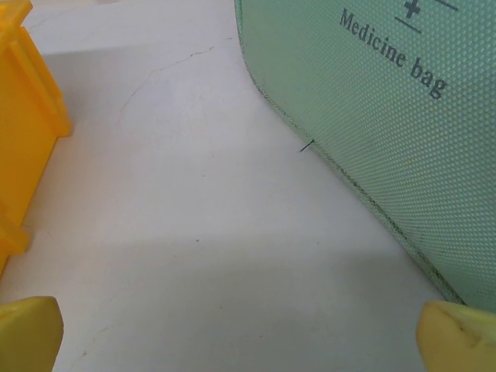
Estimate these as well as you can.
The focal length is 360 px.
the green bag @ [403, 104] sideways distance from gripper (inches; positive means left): -2.4
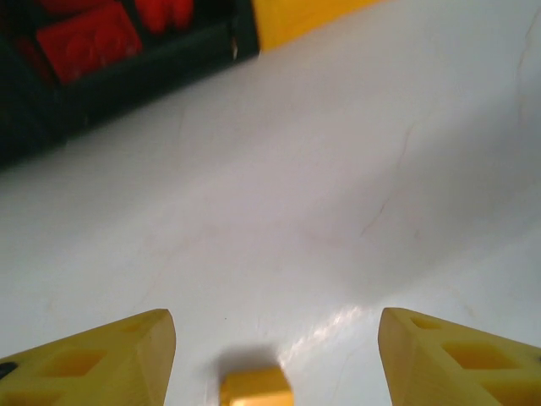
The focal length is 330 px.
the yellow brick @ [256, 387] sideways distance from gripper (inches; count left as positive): +0.4
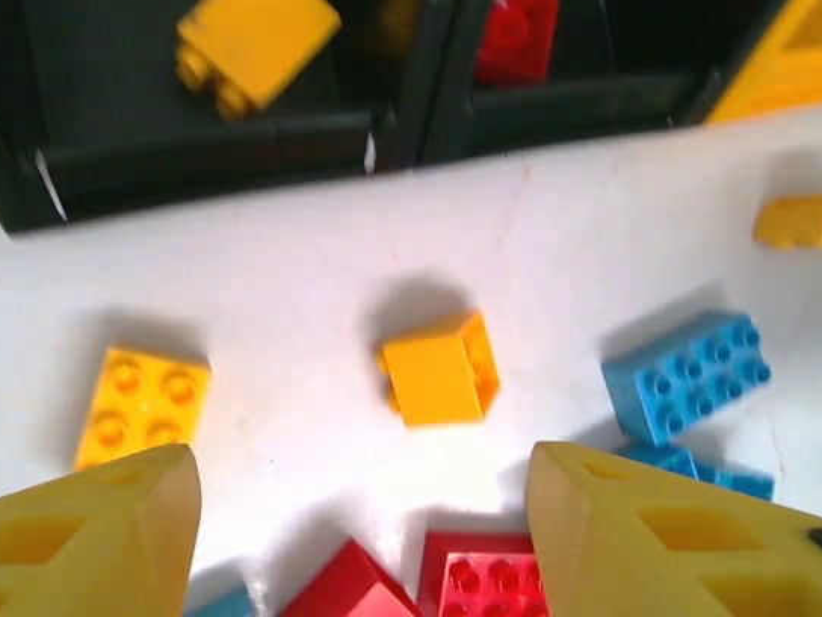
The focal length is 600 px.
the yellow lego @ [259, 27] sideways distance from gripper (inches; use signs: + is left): +1.2
